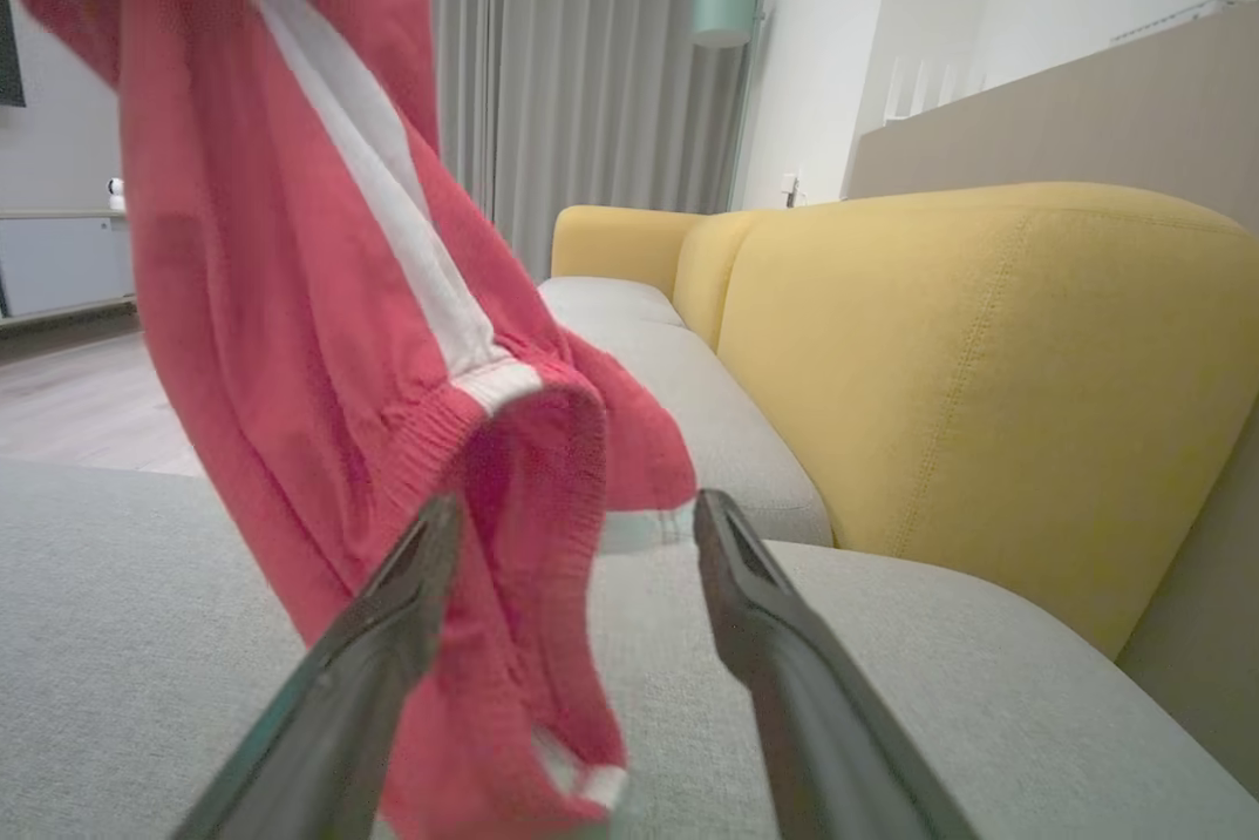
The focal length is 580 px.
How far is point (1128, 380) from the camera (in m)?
0.494
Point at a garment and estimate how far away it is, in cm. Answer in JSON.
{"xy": [378, 378], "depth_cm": 14.6}
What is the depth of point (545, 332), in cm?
16.9
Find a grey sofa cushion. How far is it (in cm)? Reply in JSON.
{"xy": [748, 466], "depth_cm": 67.5}
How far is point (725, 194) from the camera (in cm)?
347.0
